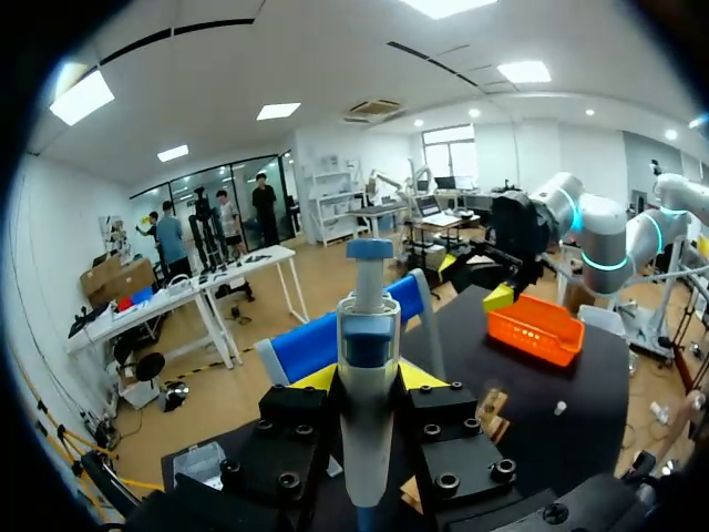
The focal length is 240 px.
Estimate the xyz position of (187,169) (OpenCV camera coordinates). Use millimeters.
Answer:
(-4087, -2489, 3804)

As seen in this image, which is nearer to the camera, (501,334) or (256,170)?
(501,334)

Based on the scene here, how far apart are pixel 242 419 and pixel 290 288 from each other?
6.534ft

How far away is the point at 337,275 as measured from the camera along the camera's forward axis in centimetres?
321.3

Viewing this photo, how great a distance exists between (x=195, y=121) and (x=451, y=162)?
569.2 centimetres

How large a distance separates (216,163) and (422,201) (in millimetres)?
4891

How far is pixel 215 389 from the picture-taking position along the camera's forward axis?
4.616 ft

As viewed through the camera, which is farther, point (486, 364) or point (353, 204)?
point (353, 204)

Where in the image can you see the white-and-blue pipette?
(366, 334)

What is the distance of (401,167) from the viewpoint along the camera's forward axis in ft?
18.765

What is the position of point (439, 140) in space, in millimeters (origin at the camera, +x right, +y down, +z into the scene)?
(1963, -3689, 5332)

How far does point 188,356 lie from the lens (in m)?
1.776

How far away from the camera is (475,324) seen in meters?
0.662

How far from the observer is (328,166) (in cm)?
448.4

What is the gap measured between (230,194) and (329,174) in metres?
2.484

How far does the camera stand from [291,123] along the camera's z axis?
3.595 metres

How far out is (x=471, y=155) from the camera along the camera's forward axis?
4793 millimetres

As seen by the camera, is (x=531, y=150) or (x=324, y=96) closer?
(x=324, y=96)
